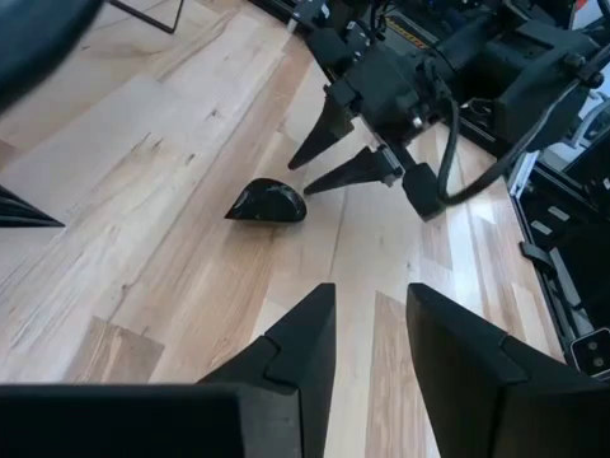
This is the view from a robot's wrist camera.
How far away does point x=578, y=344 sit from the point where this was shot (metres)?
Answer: Around 0.39 metres
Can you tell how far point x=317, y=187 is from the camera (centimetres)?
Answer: Around 37 centimetres
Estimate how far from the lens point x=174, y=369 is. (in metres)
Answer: Around 0.23 metres
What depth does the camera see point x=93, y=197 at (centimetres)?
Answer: Around 28 centimetres
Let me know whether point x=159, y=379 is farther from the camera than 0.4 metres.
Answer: No
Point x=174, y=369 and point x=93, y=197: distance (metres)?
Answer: Around 0.13 metres
